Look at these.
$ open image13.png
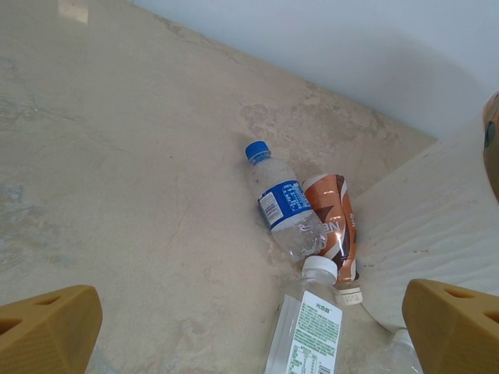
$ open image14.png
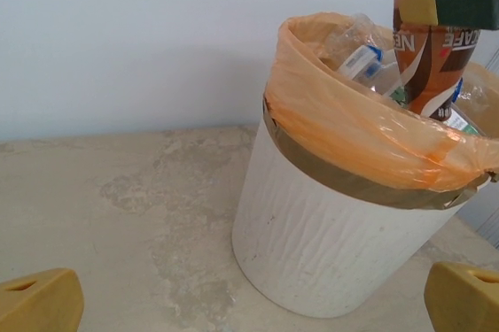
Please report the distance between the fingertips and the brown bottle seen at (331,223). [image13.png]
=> 30.0 cm
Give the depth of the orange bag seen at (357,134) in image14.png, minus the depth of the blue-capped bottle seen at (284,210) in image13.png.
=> -7.1 cm
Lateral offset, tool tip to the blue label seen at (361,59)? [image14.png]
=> right by 11.0 cm
